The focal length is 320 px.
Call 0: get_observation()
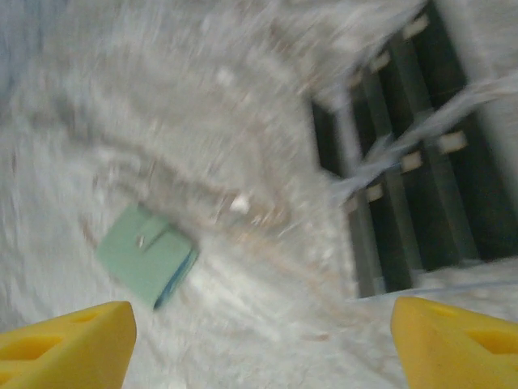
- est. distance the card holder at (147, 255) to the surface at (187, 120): 17.5 centimetres.
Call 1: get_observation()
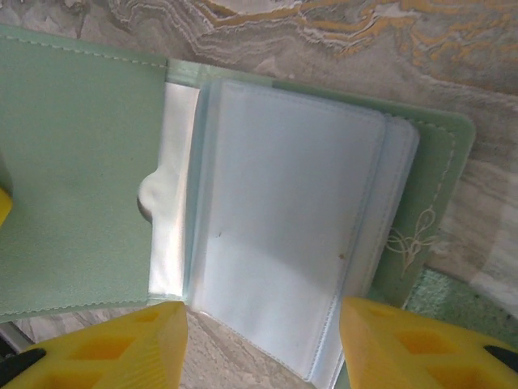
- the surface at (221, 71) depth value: 11.3 centimetres.
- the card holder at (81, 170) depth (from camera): 11.5 centimetres.
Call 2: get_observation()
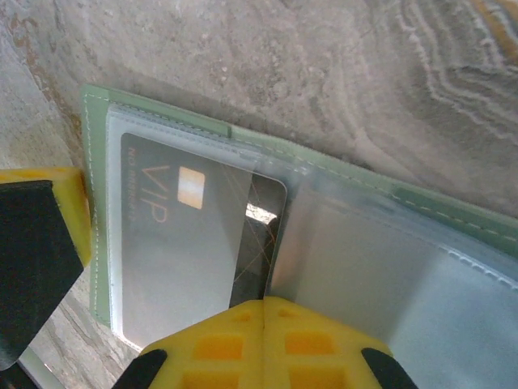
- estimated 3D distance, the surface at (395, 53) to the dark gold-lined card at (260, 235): 5.4 centimetres.
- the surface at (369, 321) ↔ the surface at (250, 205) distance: 4.3 centimetres.
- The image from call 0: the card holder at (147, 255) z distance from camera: 34.6 centimetres.
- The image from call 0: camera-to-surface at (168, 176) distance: 38.4 centimetres.
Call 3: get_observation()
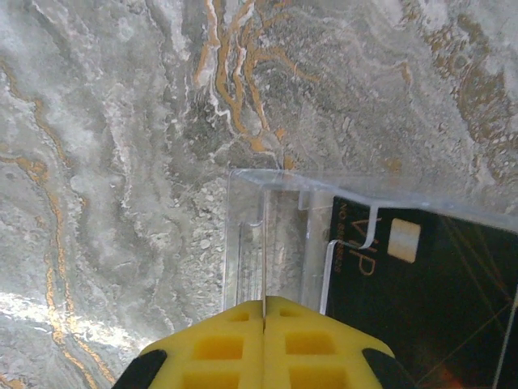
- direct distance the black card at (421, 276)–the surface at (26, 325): 13.9 centimetres.
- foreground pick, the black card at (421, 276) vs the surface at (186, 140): The black card at (421, 276).
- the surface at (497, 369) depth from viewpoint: 7.3 centimetres.
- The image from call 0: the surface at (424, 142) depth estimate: 20.7 centimetres.
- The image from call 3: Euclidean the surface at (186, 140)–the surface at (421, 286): 9.0 centimetres.
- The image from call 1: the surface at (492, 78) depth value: 7.4 centimetres.
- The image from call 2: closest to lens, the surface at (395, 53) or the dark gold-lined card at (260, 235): The surface at (395, 53).
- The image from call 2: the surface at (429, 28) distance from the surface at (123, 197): 10.0 centimetres.
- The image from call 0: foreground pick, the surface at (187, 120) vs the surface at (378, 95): The surface at (378, 95).
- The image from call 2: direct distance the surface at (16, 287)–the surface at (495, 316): 12.5 centimetres.
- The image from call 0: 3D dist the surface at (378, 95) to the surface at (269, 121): 13.8 centimetres.
